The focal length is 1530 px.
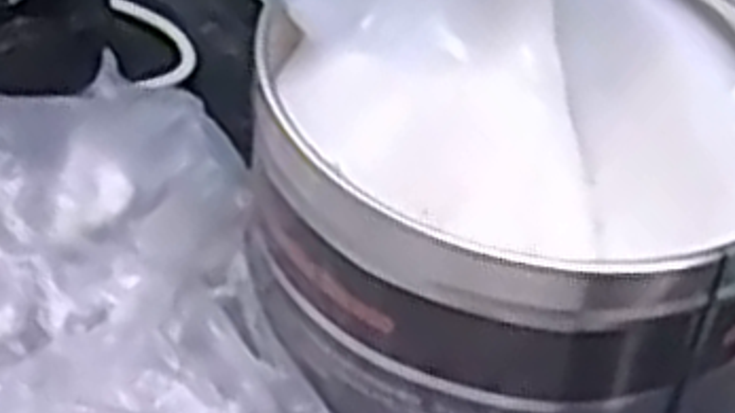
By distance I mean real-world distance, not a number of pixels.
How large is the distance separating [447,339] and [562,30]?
0.10 meters

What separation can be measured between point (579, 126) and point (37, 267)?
0.458 feet

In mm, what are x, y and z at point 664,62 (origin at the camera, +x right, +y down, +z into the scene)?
(73, -35, 374)

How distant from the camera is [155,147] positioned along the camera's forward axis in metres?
0.39

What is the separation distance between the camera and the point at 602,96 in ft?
1.26

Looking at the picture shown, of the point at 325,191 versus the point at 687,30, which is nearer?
the point at 325,191

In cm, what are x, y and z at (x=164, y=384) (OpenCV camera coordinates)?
(-4.2, 3.7, 31.5)

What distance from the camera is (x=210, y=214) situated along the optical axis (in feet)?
1.20

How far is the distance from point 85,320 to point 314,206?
0.06 meters

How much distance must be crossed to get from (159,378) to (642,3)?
153 mm

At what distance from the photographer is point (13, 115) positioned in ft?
1.20

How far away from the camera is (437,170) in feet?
1.17

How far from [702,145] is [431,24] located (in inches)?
2.85

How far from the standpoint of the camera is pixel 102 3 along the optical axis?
0.46m

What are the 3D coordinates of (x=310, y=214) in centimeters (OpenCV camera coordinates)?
(-1.2, 0.2, 33.0)

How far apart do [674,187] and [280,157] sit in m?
0.10

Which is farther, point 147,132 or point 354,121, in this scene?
point 147,132

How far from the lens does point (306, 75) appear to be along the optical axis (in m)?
0.36

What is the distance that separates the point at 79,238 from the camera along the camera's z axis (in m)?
0.37

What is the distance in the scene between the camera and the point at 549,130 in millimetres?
375

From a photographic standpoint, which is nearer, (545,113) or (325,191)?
(325,191)
